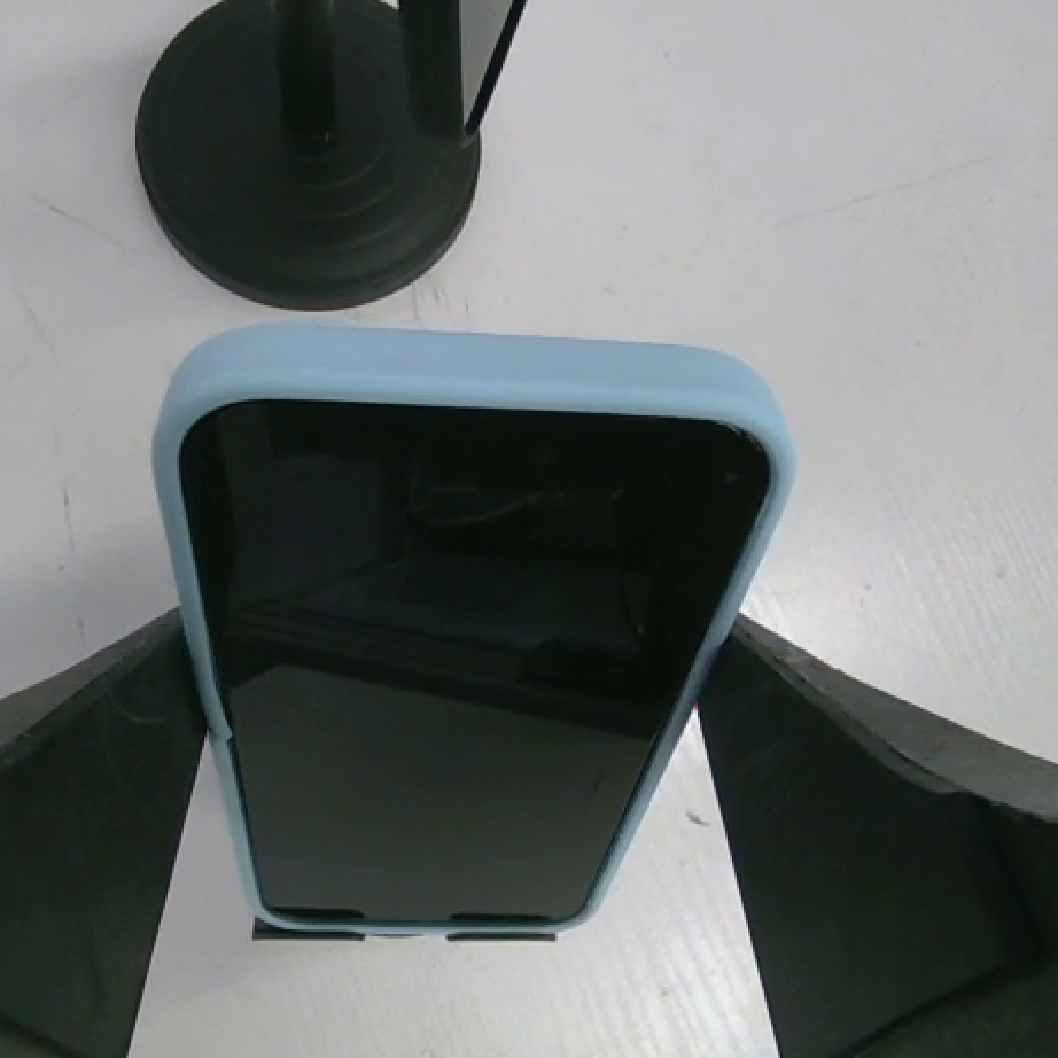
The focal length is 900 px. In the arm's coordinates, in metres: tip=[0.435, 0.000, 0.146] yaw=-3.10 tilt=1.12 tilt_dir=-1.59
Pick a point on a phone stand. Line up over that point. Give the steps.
Phone stand: at (297, 180)
Spot straight below the gripper: (451, 625)
Error right in the image ≈ -0.037 m
Error up in the image ≈ 0.152 m
Image right, in the arm's axes = (cos(yaw), sin(yaw)) = (cos(-3.10), sin(-3.10)) = (-0.999, -0.042)
Image up, in the arm's axes = (-sin(yaw), cos(yaw)) = (0.042, -0.999)
Move = error right × image right + error up × image up = -0.037 × (-0.999, -0.042) + 0.152 × (0.042, -0.999) = (0.043, -0.150) m
New position = tip + move = (0.435, 0.000) + (0.043, -0.150) = (0.478, -0.150) m
Distance to move = √(0.043² + (-0.150)²) = 0.156 m
Lined up before moving (within 0.02 m)? 0.156 ≥ 0.02, so no
